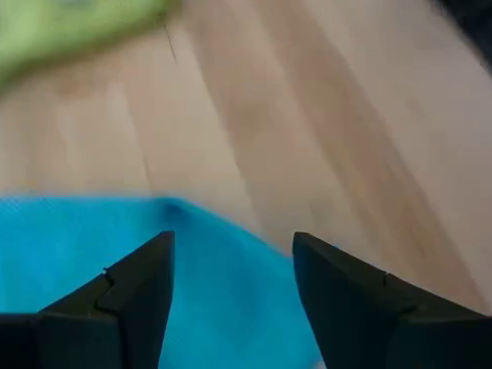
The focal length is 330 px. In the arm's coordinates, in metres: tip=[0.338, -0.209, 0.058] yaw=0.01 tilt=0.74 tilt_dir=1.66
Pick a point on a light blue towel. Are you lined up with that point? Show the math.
Light blue towel: at (7, 277)
Spot straight below the gripper: (234, 268)
Error right in the image ≈ -0.113 m
Error up in the image ≈ -0.003 m
Image right, in the arm's axes = (cos(yaw), sin(yaw)) = (cos(0.01), sin(0.01)) = (1.000, 0.010)
Image up, in the arm's axes = (-sin(yaw), cos(yaw)) = (-0.010, 1.000)
Move = error right · image right + error up · image up = -0.113 · (1.000, 0.010) + (-0.003) · (-0.010, 1.000) = (-0.113, -0.004) m
New position = tip + move = (0.338, -0.209) + (-0.113, -0.004) = (0.225, -0.213) m
Length of the move = √((-0.113)² + (-0.004)²) = 0.113 m
Lined up (within 0.02 m)? 0.113 ≥ 0.02, so no
